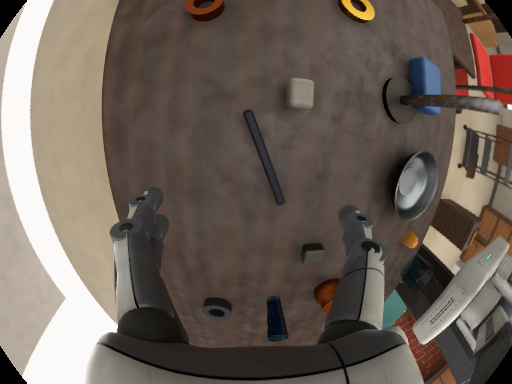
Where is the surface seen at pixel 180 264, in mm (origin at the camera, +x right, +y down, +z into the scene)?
(-137, 132, 289)

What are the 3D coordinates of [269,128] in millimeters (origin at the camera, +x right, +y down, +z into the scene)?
(16, -78, 210)

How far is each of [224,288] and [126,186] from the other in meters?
0.257

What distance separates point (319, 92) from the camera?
193 mm

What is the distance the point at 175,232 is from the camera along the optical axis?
0.861ft

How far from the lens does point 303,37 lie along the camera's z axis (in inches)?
6.45

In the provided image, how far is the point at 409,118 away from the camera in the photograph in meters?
0.192

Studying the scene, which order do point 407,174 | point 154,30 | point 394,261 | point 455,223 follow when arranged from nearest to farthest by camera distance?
point 154,30
point 407,174
point 394,261
point 455,223

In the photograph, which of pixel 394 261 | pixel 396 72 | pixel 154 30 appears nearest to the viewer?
pixel 154 30

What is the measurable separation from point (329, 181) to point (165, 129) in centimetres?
23.3

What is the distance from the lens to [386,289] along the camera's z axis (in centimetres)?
36.4

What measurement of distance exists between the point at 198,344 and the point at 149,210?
65.2cm

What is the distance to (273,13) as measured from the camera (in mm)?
149

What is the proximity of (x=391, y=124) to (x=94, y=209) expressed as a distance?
1873mm

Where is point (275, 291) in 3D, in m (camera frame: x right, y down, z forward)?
(0.039, 0.200, 0.322)

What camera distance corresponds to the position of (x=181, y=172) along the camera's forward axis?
227 mm

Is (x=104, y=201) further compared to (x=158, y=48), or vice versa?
(x=104, y=201)

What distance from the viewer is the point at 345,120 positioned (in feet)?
0.677

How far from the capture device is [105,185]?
104.5cm

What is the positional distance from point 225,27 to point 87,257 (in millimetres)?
2472

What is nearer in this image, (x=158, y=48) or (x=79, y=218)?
(x=158, y=48)

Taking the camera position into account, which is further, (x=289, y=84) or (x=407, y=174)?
(x=407, y=174)

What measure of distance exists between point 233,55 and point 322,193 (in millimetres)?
219
